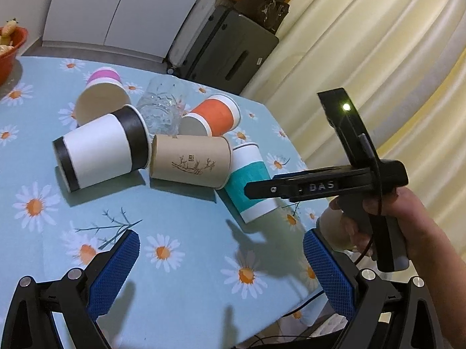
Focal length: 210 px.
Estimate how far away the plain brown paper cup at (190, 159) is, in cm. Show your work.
True size ≈ 5.7 cm
Opposite edges: (188, 184), (193, 135)
Size in pixels = √((193 - 188)² + (184 - 135)²) = 49 px
Distance = focal length · true size / size in pixels = 210 · 5.7 / 49 = 24.4 cm
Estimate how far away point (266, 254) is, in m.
0.262
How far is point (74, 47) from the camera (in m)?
0.957
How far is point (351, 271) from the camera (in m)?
0.069
